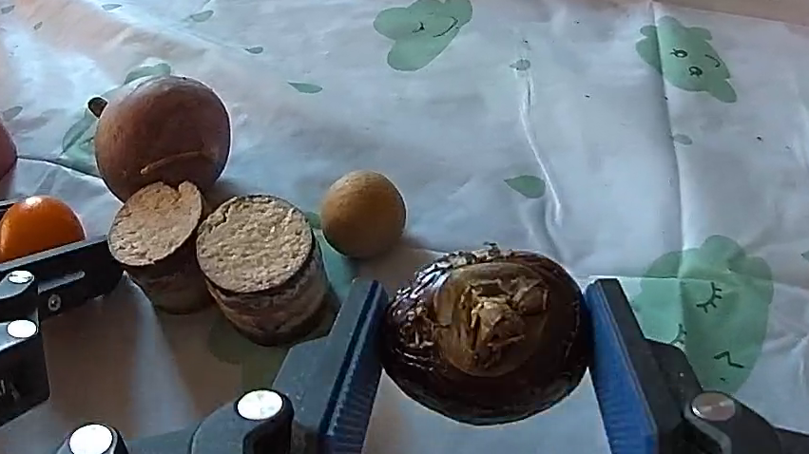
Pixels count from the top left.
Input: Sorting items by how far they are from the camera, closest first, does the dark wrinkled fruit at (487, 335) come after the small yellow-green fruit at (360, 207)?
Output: no
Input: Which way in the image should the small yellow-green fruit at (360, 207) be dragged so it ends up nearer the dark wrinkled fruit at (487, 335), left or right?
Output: right
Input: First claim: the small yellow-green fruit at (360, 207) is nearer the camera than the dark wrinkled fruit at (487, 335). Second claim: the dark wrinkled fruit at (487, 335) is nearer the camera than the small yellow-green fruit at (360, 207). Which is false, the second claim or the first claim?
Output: the first claim
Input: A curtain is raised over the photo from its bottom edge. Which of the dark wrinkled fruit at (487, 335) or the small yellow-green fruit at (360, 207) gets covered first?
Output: the dark wrinkled fruit
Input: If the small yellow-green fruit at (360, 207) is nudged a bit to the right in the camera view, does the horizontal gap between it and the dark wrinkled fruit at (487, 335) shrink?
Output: yes
